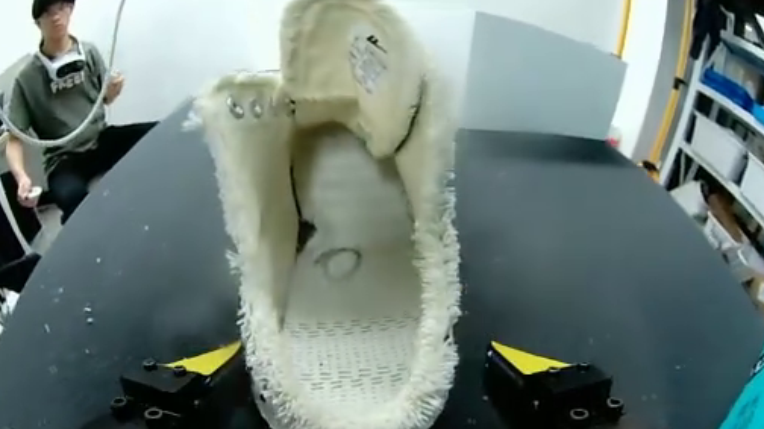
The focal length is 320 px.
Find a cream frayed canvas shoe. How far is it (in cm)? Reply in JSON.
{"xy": [349, 112], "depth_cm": 18.3}
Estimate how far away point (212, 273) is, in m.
0.162
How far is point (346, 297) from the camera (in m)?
0.143
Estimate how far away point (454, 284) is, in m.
0.097
